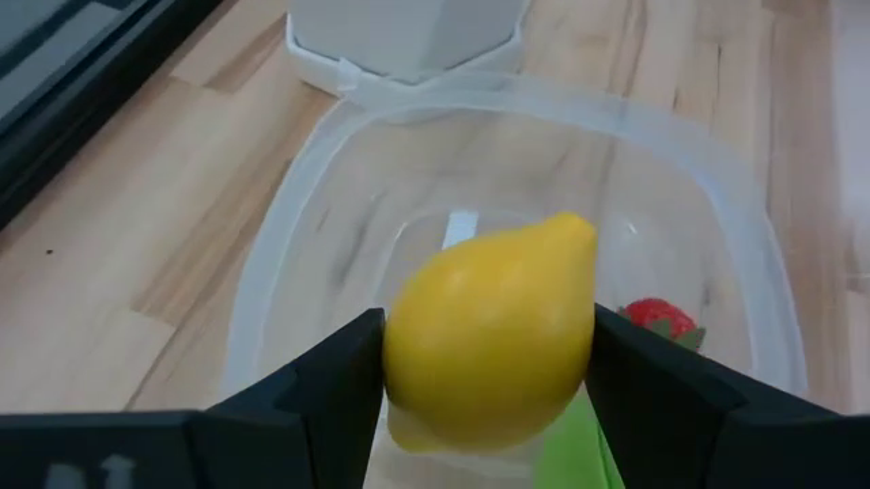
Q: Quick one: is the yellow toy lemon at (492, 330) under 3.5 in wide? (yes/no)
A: yes
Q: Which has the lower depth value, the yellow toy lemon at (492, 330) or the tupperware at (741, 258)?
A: Closer: the yellow toy lemon
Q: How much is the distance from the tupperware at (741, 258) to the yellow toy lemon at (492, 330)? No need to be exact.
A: Around 12 cm, point to point.
